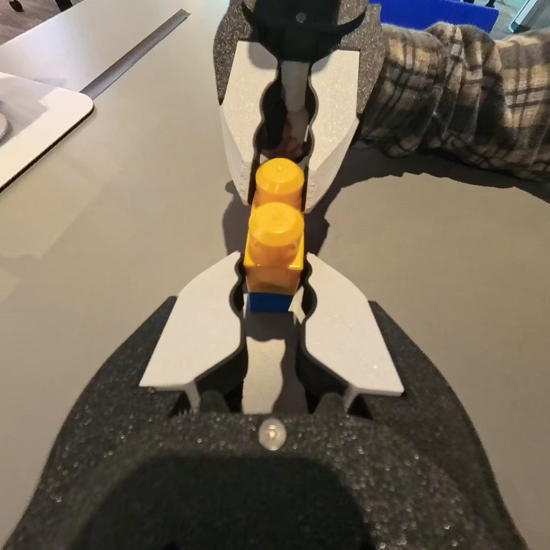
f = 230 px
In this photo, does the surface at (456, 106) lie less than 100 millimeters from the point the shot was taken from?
No
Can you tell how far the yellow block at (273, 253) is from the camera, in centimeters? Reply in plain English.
The depth of the yellow block at (273, 253) is 11.0 centimeters.
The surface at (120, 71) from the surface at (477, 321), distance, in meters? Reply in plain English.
As the crow flies, the surface at (120, 71) to the surface at (477, 321) is 0.523 meters.
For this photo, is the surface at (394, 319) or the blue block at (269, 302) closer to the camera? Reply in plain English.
Comparing the surface at (394, 319) and the blue block at (269, 302), the smaller distance from the camera belongs to the blue block at (269, 302).
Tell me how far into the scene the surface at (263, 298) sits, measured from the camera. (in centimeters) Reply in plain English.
The surface at (263, 298) lies at roughly 15.4 centimeters from the camera.
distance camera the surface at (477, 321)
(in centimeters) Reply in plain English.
Measured from the camera, the surface at (477, 321) is 19.9 centimeters away.
